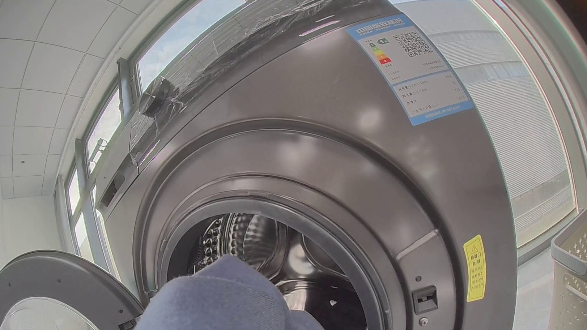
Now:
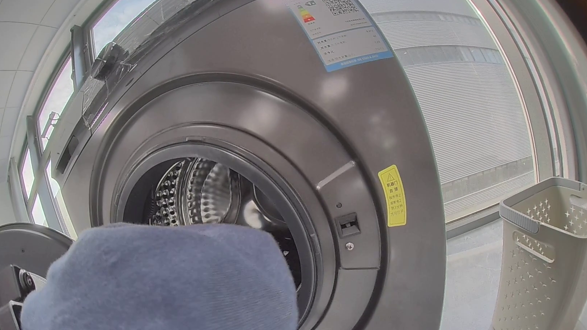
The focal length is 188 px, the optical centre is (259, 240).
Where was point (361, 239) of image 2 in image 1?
[437, 314]
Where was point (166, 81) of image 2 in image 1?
[223, 125]
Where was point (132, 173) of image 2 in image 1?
[182, 220]
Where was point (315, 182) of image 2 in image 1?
[395, 252]
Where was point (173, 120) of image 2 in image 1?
[230, 168]
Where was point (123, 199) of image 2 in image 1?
[170, 246]
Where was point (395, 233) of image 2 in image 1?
[471, 307]
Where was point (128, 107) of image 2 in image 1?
[181, 149]
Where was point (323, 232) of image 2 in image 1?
[397, 306]
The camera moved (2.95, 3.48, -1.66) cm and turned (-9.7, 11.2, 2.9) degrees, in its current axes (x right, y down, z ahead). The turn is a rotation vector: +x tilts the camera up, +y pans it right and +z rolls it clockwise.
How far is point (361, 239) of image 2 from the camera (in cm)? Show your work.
Match in image 1: (437, 314)
Lens distortion: too large to triangulate
Estimated depth ~ 17.1 cm
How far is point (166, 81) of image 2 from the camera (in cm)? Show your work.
Match in image 1: (223, 125)
Lens distortion: too large to triangulate
Estimated depth ~ 16.0 cm
